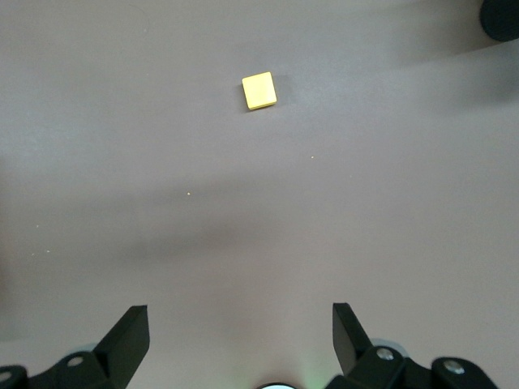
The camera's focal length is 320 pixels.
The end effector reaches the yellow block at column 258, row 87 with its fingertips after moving 1 centimetre right, 20 centimetres up and 38 centimetres forward.
